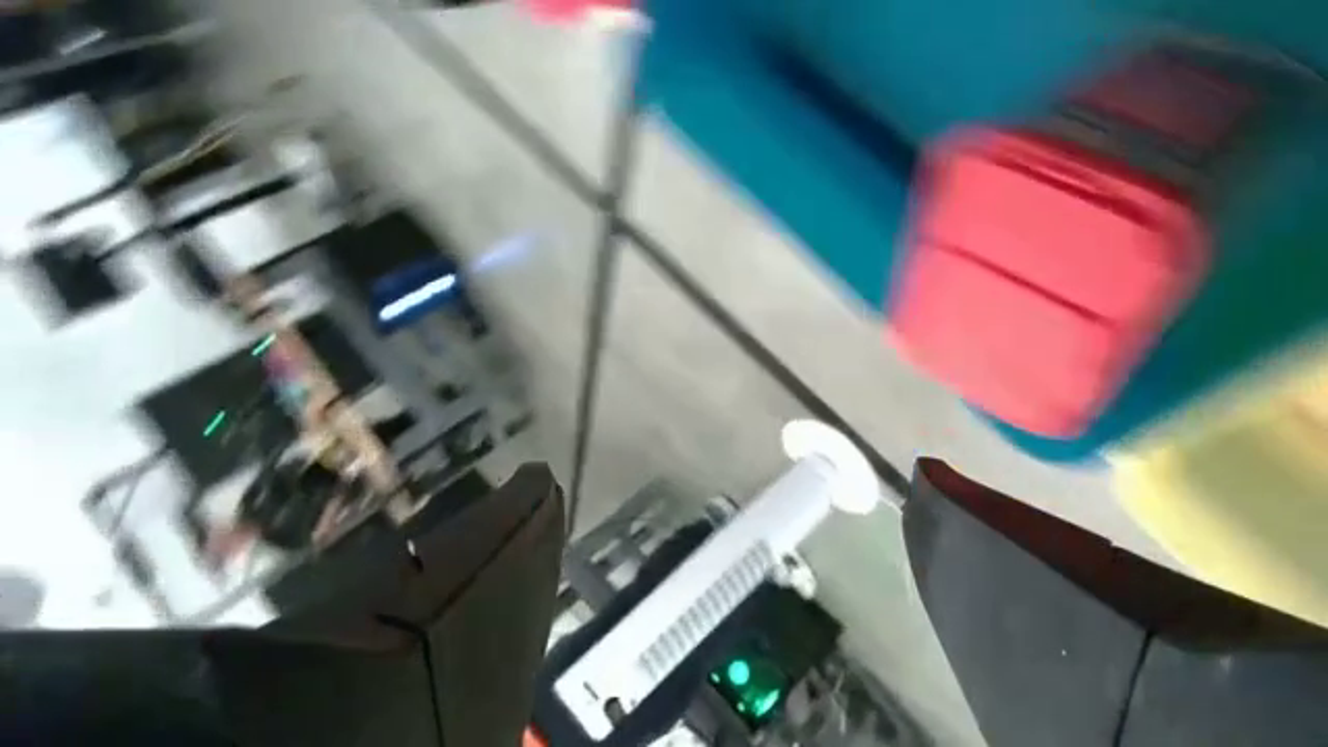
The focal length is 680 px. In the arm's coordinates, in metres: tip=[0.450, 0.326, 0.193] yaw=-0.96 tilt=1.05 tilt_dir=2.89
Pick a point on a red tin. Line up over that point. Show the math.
Red tin: pixel (1059, 272)
Where the gripper would land: (1045, 270)
Gap right in the image ~ 0.003 m
Gap up in the image ~ 0.000 m
Image right, in the arm's axes = (cos(yaw), sin(yaw)) = (cos(-0.96), sin(-0.96)) = (0.574, -0.819)
Image up, in the arm's axes = (-sin(yaw), cos(yaw)) = (0.819, 0.574)
Move = gap right * image right + gap up * image up = 0.003 * (0.574, -0.819) + 0.000 * (0.819, 0.574) = (0.002, -0.002) m
Goal = tip + move = (0.450, 0.326) + (0.002, -0.002) = (0.452, 0.324) m
Length of the move = sqrt(0.002**2 + (-0.002)**2) = 0.003 m
Lined up already (within 0.02 m)? 0.003 < 0.02, so yes
